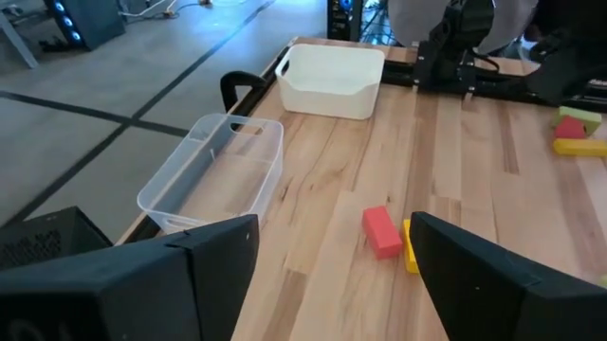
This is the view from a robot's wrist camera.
end-effector offset to the red block near <382, 236>:
8.4cm to the right; 14.9cm down; 23.8cm forward
